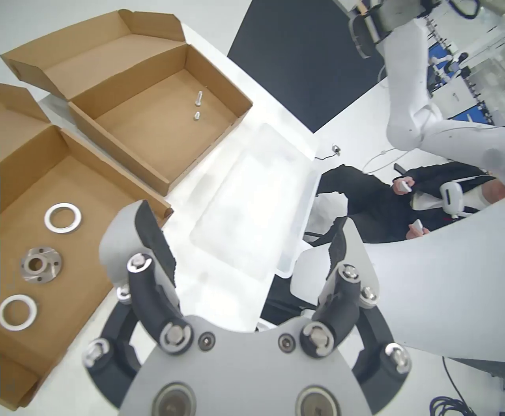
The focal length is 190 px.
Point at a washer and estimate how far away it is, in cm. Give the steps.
Pixel: (64, 205)
Opposite edges: (44, 218), (81, 218)
Span in pixels = 81 - 44 = 37 px
Physical span ≈ 5.3 cm
Depth = focal length * physical span / span in pixels = 190 * 5.3 / 37 = 27.2 cm
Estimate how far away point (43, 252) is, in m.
0.267
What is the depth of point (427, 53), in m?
0.363
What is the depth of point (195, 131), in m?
0.454
